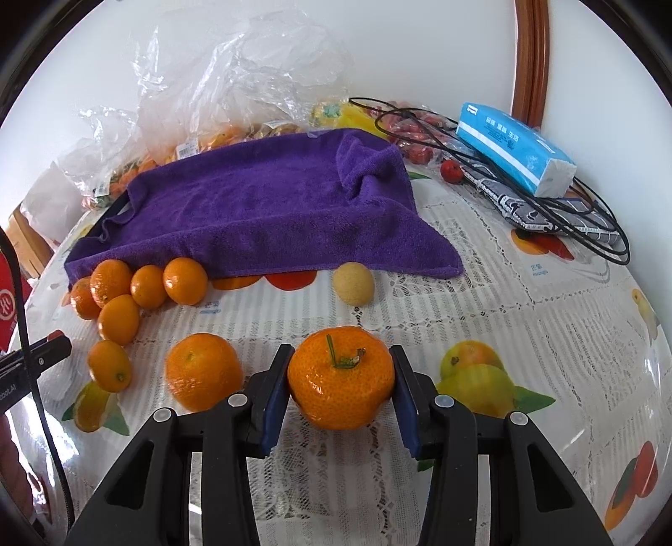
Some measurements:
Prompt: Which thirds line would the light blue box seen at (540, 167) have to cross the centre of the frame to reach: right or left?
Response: Left

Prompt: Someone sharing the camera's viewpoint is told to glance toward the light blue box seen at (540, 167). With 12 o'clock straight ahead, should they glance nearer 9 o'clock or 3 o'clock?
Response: 3 o'clock

